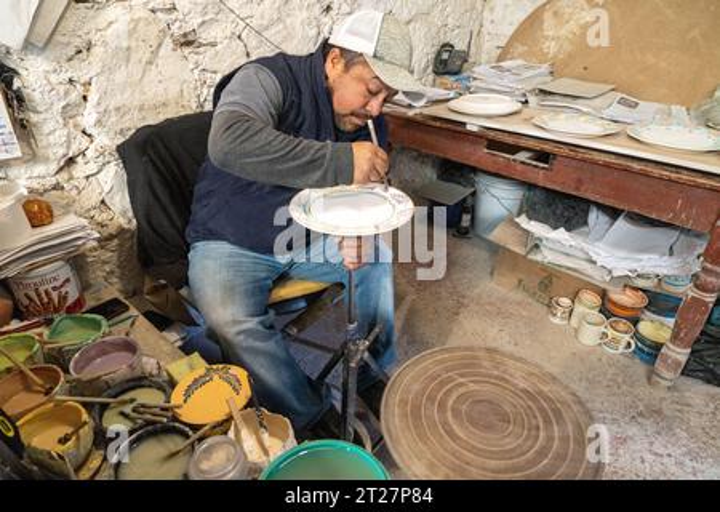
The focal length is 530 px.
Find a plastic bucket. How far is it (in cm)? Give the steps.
Pixel: (325, 463)
Endpoints: (268, 466), (380, 463)
Size in pixels = sqrt((380 - 268)^2 + (466 - 463)^2) = 112 px
Physical size: about 19.9 cm
Depth = focal length * physical size / size in pixels = 530 * 19.9 / 112 = 94.2 cm
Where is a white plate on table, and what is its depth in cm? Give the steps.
Pixel: (352, 210)
Endpoints: (290, 210), (413, 210)
Size in pixels = 413 - 290 = 123 px
Physical size: about 28.3 cm
Depth = focal length * physical size / size in pixels = 530 * 28.3 / 123 = 121.9 cm
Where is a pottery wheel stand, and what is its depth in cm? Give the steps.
Pixel: (352, 365)
Endpoints: (351, 440), (354, 272)
Size in pixels = sqrt((354 - 351)^2 + (440 - 272)^2) = 168 px
Physical size: about 42.6 cm
Depth = focal length * physical size / size in pixels = 530 * 42.6 / 168 = 134.4 cm
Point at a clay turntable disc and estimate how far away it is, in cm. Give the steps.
Pixel: (485, 420)
Endpoints: (383, 402), (596, 439)
Size in pixels = sqrt((596 - 383)^2 + (439 - 402)^2) = 216 px
Physical size: about 39.1 cm
Depth = focal length * physical size / size in pixels = 530 * 39.1 / 216 = 95.9 cm
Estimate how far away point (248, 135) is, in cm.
116.0
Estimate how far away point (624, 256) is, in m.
1.85
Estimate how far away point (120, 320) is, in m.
1.35
